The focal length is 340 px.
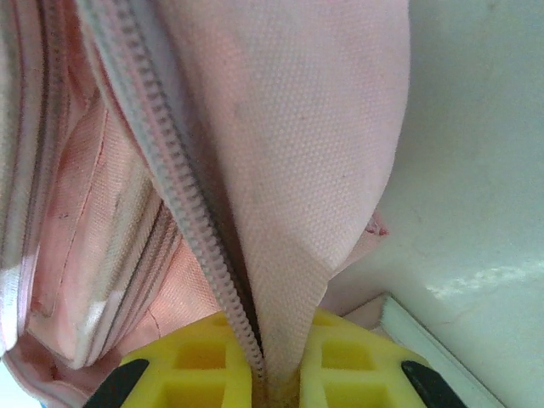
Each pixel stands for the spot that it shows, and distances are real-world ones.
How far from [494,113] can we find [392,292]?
0.235 feet

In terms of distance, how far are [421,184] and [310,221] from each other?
0.198ft

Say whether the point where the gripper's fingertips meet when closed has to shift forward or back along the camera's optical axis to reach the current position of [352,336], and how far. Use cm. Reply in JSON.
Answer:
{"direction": "back", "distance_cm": 2.1}

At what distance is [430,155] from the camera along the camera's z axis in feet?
0.329

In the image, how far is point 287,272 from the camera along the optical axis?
0.061 metres

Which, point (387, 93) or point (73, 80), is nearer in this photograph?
point (387, 93)

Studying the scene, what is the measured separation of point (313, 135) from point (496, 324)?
4.02 inches

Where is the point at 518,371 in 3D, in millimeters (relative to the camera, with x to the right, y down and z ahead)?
(86, 59, 115)

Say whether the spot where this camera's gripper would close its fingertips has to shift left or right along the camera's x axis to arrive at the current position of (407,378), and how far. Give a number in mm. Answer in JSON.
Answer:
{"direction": "right", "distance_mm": 23}

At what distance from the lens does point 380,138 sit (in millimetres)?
70

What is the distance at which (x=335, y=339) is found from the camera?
72 mm

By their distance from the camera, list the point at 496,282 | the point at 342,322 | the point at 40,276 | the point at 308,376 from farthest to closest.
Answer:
1. the point at 40,276
2. the point at 496,282
3. the point at 342,322
4. the point at 308,376

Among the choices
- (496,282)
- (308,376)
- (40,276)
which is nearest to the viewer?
(308,376)

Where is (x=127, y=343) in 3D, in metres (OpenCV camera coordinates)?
(-0.066, 0.065, 0.154)

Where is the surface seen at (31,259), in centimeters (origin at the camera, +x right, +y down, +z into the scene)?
(-9.2, 2.1, 12.7)

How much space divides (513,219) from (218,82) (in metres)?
0.093

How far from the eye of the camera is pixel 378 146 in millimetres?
71

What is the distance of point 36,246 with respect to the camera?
0.124m

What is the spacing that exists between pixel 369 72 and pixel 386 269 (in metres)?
0.082

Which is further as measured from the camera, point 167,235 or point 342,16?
point 167,235

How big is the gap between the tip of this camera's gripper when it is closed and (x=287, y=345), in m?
0.032

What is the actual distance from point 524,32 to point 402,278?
0.082m

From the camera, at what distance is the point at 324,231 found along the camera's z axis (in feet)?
0.209

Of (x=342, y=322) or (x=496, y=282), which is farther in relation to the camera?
(x=496, y=282)

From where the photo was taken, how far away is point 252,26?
0.166 feet

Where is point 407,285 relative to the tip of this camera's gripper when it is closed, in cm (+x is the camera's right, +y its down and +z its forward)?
(4.9, -0.4, 2.9)

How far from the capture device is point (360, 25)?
6.3cm
